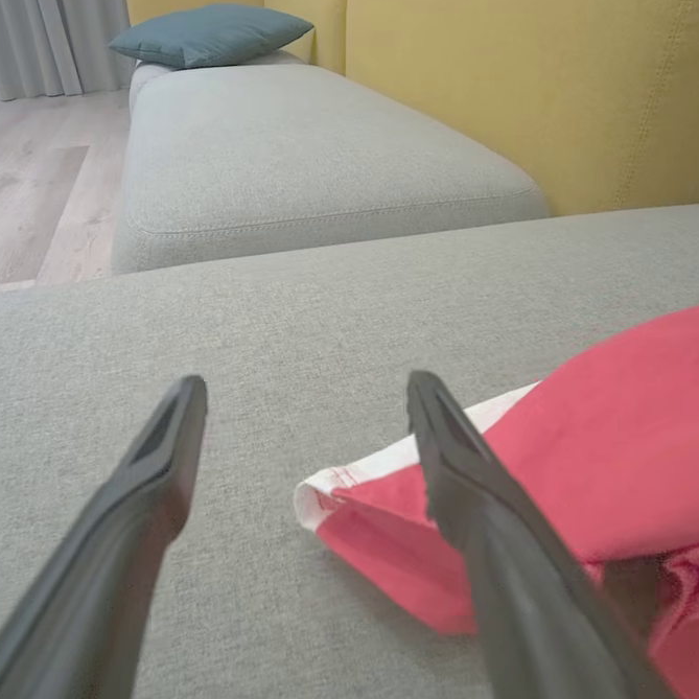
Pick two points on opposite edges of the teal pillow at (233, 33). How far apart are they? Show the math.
Physical size ≈ 65.2 cm
Edge pixels: (110, 43), (312, 28)
Size in pixels = √((312 - 110)² + (43 - 28)²) = 203 px
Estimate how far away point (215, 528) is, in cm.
20.5
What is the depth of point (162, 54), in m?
1.483
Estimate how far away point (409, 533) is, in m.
0.161
